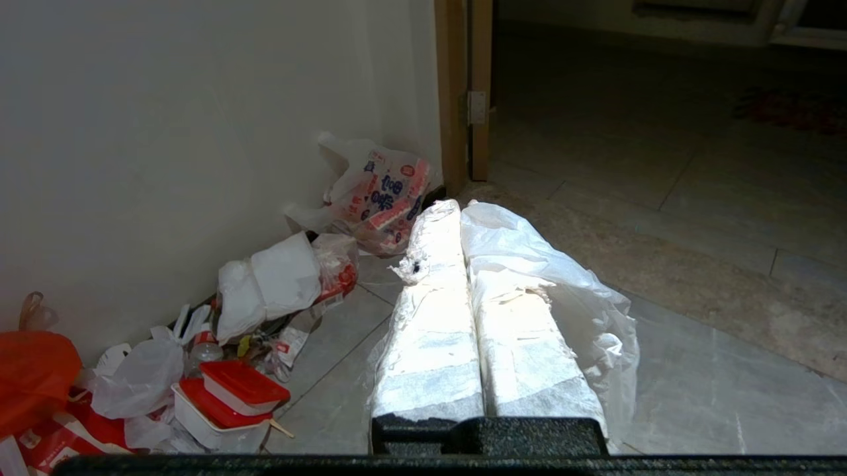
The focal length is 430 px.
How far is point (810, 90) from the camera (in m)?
1.82
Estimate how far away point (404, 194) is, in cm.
111.4
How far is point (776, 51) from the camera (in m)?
2.01
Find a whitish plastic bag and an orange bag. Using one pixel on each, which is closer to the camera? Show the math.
Whitish plastic bag: at (374, 197), depth ≈ 108.8 cm
Orange bag: at (40, 357), depth ≈ 66.3 cm
Depths: 66.3 < 108.8
Closer: orange bag
